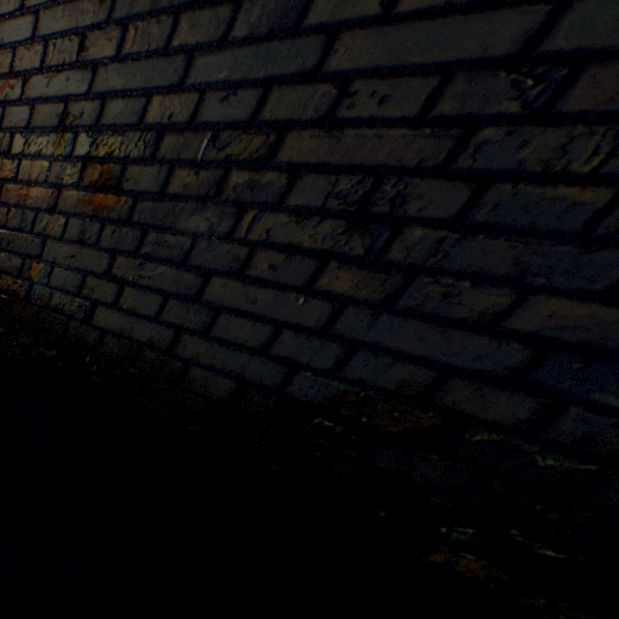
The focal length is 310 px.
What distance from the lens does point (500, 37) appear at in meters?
0.48

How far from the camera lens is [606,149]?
0.44 metres

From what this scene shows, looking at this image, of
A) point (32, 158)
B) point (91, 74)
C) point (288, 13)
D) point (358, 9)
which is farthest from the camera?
point (32, 158)

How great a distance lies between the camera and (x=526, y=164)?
0.48 meters

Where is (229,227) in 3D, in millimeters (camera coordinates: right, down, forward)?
(-186, -191, 723)

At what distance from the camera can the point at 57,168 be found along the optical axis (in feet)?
3.17

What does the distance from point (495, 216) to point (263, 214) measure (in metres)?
0.45

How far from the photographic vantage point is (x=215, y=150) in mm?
716

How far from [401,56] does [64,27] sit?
988mm

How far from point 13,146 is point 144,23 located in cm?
69

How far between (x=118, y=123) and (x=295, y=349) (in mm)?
779

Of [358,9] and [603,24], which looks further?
[358,9]

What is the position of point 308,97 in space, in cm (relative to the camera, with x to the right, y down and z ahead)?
(0, -42, 61)

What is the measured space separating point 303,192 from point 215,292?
0.32 m

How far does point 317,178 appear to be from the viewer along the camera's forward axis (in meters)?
0.62

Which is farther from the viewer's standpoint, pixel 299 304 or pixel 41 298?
pixel 41 298

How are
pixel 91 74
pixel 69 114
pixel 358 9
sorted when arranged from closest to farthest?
pixel 358 9
pixel 91 74
pixel 69 114

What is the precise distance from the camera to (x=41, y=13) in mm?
910

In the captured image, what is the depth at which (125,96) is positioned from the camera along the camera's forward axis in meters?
0.81

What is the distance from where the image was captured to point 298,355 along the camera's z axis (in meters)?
0.69

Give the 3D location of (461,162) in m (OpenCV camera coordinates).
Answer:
(0.25, -0.24, 0.52)

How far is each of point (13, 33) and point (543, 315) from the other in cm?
165

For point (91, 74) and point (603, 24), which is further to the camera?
point (91, 74)
